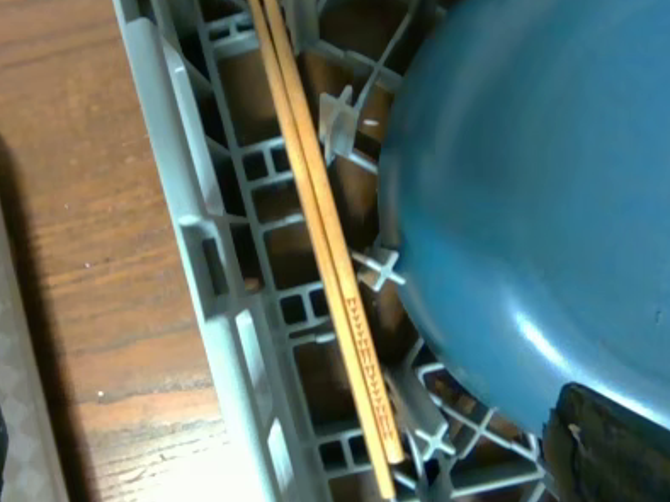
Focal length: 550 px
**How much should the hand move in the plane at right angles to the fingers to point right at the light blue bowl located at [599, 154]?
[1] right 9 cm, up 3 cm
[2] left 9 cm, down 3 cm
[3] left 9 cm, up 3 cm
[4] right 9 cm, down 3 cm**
1

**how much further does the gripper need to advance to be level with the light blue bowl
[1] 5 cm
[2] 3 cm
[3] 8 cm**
3

